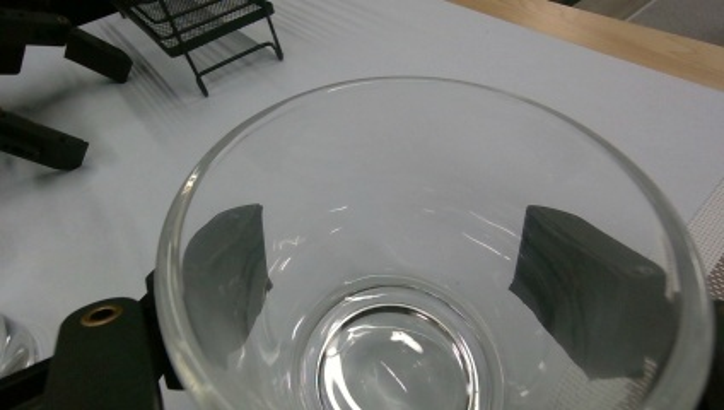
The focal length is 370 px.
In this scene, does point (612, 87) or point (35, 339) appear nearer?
point (35, 339)

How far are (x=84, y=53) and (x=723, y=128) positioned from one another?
0.401m

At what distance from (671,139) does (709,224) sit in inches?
2.15

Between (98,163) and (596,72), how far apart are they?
31.6 cm

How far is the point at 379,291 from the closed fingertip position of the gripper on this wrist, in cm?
3.8

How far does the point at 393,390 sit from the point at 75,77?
0.350m

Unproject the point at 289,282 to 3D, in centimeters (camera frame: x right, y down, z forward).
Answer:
(-2.5, 2.8, 13.2)

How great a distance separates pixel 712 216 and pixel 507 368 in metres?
0.128

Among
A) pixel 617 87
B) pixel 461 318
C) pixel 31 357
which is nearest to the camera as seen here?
pixel 461 318

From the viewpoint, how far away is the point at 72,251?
184 millimetres

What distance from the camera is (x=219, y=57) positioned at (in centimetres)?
29.6

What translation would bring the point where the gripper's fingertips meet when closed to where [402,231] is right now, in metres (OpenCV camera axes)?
(0.008, 0.004, 0.040)

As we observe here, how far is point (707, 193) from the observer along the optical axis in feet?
0.543

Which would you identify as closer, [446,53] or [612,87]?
[612,87]

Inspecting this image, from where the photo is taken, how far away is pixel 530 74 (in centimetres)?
23.7

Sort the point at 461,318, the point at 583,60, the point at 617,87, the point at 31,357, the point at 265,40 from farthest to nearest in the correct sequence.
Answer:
1. the point at 265,40
2. the point at 583,60
3. the point at 617,87
4. the point at 31,357
5. the point at 461,318

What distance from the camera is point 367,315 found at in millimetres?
130

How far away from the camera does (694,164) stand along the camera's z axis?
17.7cm

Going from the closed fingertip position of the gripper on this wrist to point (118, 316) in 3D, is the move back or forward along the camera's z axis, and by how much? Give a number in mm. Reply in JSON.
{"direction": "back", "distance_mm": 51}

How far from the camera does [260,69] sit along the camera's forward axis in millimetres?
277

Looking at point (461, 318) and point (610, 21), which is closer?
point (461, 318)

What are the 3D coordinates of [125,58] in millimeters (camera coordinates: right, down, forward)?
(-176, -109, 275)

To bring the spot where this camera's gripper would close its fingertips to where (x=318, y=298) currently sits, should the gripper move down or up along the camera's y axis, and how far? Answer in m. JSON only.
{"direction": "down", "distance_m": 0.028}

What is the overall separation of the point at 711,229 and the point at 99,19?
0.509 meters

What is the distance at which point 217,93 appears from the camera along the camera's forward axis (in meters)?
0.263

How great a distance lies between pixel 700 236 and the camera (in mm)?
153

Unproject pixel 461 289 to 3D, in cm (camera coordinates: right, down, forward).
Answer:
(3.6, 3.1, 13.3)
